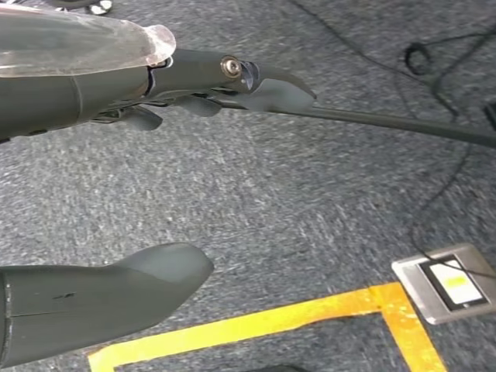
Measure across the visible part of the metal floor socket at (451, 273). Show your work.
Actual size ~ 11.3 cm
Edge pixels: (445, 248), (462, 317)
Apparent size = sqrt((462 - 445)**2 + (317 - 248)**2) = 71 px
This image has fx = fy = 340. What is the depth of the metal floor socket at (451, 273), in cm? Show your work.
Distance = focal length * actual size / apparent size = 340 * 11.3 / 71 = 54.1 cm
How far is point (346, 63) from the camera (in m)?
0.643
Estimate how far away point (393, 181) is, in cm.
58.9
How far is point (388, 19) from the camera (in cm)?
64.6
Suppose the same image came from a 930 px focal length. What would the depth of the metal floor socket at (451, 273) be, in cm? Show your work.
Distance = focal length * actual size / apparent size = 930 * 11.3 / 71 = 148.0 cm
